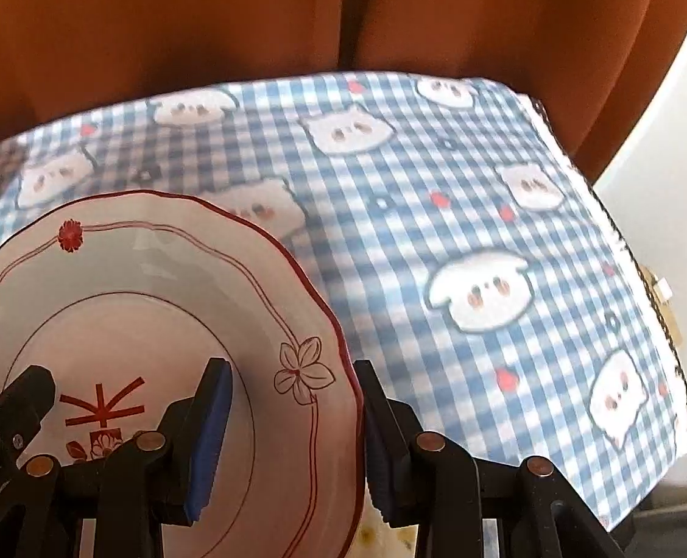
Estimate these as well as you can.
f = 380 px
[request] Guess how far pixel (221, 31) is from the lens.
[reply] 33.4 cm
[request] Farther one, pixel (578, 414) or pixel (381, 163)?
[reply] pixel (381, 163)
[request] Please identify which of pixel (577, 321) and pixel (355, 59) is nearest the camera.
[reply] pixel (577, 321)
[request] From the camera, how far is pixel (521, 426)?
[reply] 25.5 cm
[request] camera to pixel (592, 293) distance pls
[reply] 33.6 cm
